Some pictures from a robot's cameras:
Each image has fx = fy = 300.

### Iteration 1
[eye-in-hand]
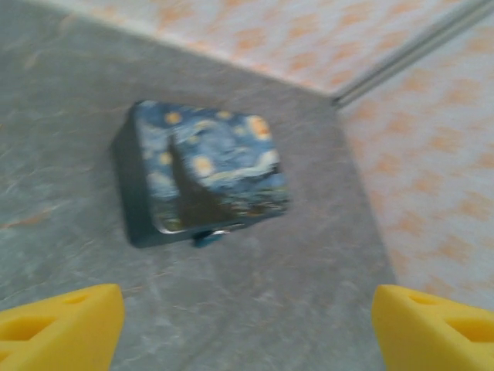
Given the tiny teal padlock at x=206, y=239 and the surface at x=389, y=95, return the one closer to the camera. tiny teal padlock at x=206, y=239

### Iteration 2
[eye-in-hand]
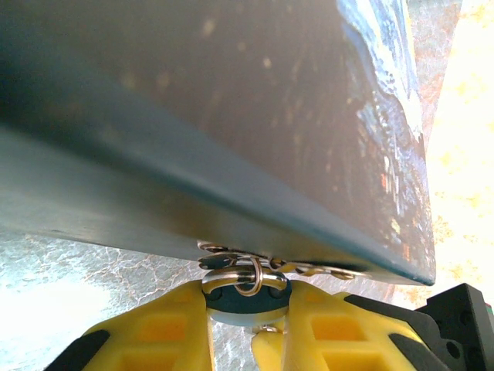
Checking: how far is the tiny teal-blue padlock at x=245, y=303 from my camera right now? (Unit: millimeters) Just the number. 83
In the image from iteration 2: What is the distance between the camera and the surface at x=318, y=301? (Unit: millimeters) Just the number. 77

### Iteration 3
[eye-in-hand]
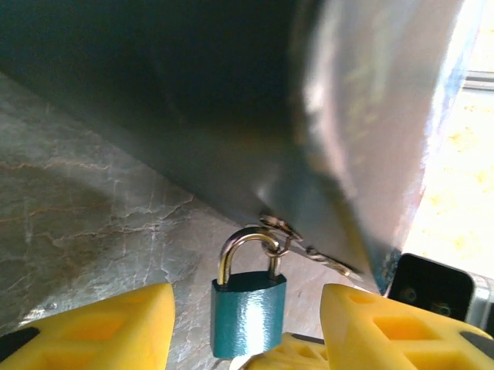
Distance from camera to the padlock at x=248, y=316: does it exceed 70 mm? Yes.
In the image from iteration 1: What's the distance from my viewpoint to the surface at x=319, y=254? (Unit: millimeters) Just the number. 481
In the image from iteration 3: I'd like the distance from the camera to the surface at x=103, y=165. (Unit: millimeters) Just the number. 89
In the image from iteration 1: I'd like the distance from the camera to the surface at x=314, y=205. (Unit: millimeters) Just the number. 521
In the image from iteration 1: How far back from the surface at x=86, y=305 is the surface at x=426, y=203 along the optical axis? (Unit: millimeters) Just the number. 563
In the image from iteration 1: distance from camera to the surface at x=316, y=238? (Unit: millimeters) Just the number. 491
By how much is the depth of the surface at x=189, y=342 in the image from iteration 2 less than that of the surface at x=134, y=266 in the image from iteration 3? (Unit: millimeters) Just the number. 50
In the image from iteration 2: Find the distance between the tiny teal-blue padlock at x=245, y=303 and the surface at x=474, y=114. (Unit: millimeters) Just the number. 687
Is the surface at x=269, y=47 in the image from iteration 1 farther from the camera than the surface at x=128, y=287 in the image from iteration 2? Yes.
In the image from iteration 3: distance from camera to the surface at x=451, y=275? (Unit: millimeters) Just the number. 145
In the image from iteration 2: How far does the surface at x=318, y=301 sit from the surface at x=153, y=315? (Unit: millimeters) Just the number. 41
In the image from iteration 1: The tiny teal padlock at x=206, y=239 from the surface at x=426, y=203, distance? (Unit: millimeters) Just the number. 525
